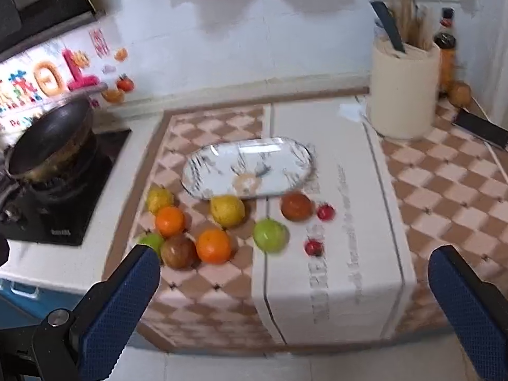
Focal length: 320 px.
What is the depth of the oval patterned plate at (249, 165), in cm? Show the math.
Real span ≈ 28.6 cm
Edge pixels: (181, 176), (314, 163)
Span in pixels = √((314 - 181)² + (176 - 163)²) = 134 px
Distance = focal length · real span / span in pixels = 320 · 28.6 / 134 = 68.3 cm
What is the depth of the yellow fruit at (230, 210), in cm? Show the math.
Real span ≈ 6.5 cm
Edge pixels: (210, 212), (245, 210)
Span in pixels = √((245 - 210)² + (212 - 210)²) = 35 px
Distance = focal length · real span / span in pixels = 320 · 6.5 / 35 = 59.4 cm
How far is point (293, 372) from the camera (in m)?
1.007
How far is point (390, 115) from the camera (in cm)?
67.9
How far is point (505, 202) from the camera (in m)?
0.548
